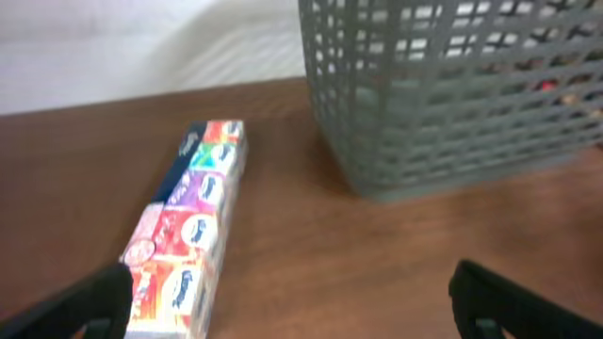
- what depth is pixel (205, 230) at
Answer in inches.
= 10.5
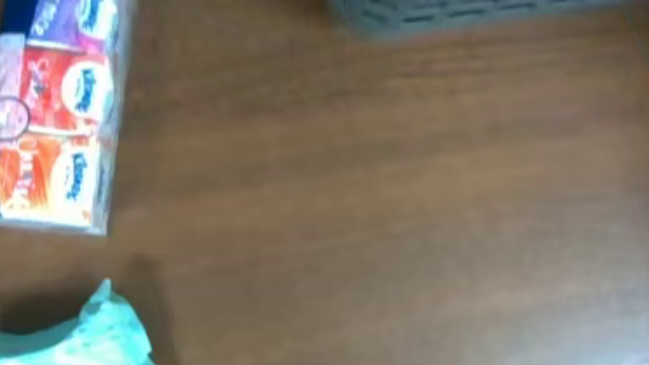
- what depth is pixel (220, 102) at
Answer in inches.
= 15.9
